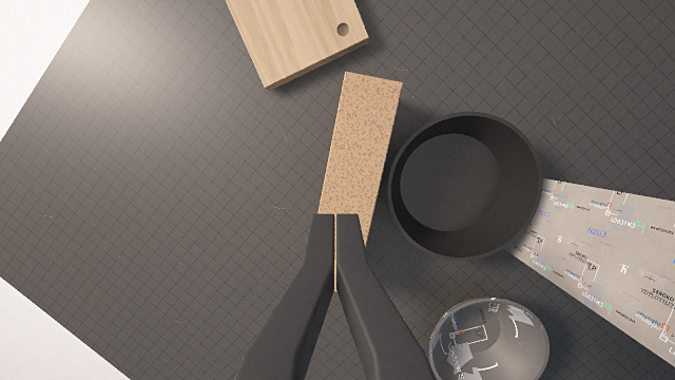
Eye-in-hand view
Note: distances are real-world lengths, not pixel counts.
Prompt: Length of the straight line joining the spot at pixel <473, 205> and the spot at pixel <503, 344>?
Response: Approximately 147 mm.

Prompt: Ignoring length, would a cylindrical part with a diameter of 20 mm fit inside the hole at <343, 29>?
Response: No.

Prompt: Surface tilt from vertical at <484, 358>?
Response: Approximately 46 deg.

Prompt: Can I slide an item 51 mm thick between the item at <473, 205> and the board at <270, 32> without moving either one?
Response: Yes.

